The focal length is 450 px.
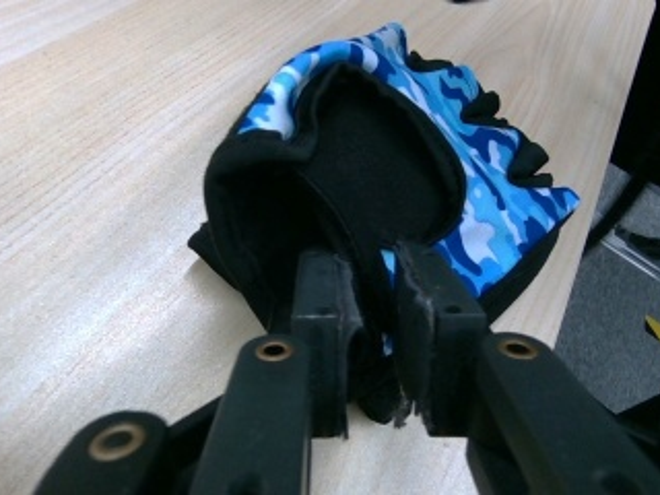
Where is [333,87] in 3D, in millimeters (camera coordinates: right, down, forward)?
(1, -40, 113)

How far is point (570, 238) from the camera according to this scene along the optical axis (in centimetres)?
17.0

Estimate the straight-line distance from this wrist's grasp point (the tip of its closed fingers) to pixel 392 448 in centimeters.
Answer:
4.5

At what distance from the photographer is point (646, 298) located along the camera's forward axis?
3.645 feet

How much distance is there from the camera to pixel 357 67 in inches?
4.67

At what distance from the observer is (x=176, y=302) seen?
0.117 meters

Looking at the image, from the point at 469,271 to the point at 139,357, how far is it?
0.276ft

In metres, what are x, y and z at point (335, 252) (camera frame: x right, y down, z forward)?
(0.001, 0.001, 0.089)

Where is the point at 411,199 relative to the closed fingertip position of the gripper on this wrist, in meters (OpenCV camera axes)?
(0.011, -0.020, 0.003)

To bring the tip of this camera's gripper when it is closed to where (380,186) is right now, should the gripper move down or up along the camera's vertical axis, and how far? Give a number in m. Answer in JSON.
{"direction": "up", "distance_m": 0.023}

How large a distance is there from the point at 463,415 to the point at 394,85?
95mm

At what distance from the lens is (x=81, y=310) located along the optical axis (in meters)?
0.109

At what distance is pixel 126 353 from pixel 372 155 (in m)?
0.079

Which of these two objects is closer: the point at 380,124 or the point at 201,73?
the point at 380,124

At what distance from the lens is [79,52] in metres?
0.148

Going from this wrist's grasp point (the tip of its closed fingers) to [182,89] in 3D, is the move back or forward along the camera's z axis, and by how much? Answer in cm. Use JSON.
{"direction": "forward", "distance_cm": 3.9}

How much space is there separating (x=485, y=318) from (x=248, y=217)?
0.047 meters

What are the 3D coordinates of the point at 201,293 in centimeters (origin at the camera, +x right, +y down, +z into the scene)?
(-3.4, 1.2, 12.0)

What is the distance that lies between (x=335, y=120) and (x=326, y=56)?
0.016 meters

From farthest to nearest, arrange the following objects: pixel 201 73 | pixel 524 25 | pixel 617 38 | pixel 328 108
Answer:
pixel 617 38, pixel 524 25, pixel 201 73, pixel 328 108

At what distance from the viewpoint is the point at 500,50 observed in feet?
0.726

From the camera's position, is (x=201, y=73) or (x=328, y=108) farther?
(x=201, y=73)

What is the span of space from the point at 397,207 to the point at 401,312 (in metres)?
0.035

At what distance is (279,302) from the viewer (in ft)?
0.306

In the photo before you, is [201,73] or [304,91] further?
[201,73]

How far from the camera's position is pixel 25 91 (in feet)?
0.441

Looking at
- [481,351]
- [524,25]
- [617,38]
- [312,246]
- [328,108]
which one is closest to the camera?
[481,351]
